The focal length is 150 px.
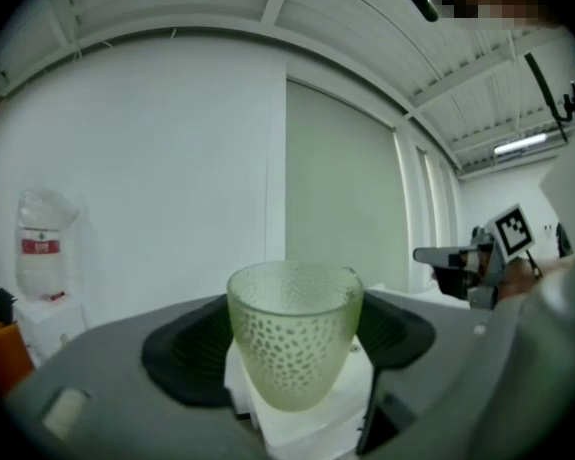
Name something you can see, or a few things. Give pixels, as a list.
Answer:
- pale green dimpled glass cup (291, 334)

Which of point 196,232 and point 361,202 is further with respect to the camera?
point 361,202

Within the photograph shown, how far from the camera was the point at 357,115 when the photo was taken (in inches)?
52.17

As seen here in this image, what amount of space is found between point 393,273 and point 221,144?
1.85 metres

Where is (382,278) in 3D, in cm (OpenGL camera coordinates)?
(91.7, -47.9, -130.3)

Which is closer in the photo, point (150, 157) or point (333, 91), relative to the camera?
point (150, 157)

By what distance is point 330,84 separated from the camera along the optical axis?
43.05 inches

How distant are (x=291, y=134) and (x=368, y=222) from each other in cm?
97.4

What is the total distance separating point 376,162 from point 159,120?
182.9 centimetres

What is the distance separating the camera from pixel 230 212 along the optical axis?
69.4 cm

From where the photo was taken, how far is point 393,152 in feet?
5.05

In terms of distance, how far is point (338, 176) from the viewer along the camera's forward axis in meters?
1.14

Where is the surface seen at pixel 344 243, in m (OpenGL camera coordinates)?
(0.438, -0.107, -1.123)

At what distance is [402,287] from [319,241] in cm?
132.4

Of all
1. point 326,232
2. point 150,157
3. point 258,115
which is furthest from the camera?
point 326,232

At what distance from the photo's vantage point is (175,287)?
58.1 centimetres

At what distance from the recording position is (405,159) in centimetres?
153.1

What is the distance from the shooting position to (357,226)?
3.895ft
